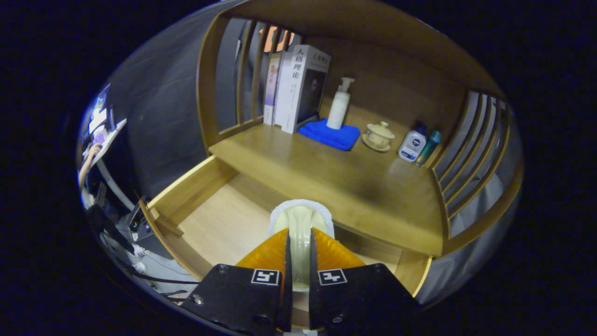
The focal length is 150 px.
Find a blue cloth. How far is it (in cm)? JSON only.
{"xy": [341, 138], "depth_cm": 34.6}
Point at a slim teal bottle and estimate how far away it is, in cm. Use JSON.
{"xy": [427, 150], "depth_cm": 32.7}
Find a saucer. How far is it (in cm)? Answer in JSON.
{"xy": [364, 136], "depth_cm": 40.5}
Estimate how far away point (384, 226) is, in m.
0.187
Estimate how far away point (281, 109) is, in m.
0.345
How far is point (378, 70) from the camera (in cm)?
28.5
